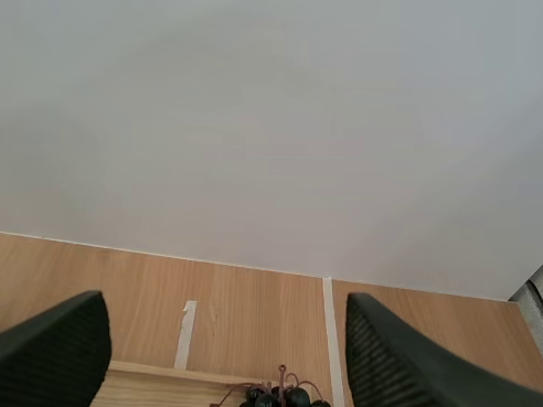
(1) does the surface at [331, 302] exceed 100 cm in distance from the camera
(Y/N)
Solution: N
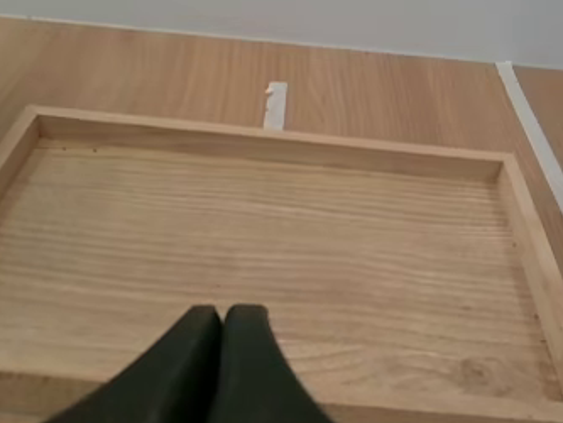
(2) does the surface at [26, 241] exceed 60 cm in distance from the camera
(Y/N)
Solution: N
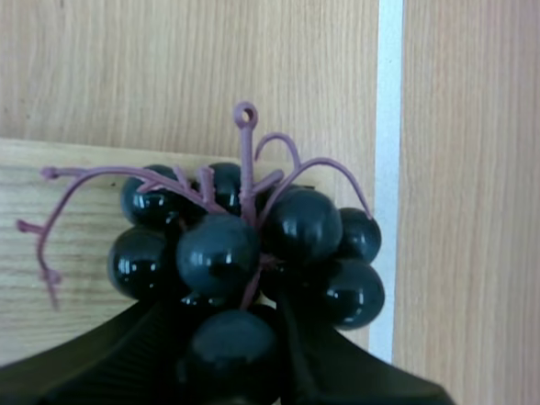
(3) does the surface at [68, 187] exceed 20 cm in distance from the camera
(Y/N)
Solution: N
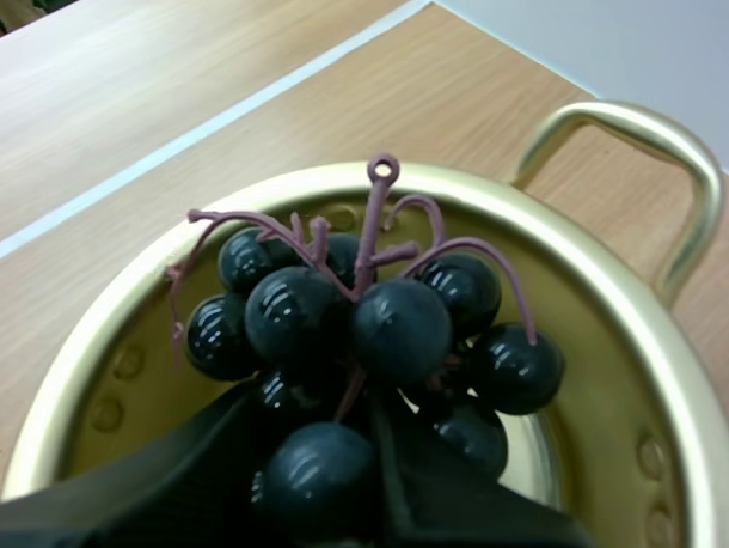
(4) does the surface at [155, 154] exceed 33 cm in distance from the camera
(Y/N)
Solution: N
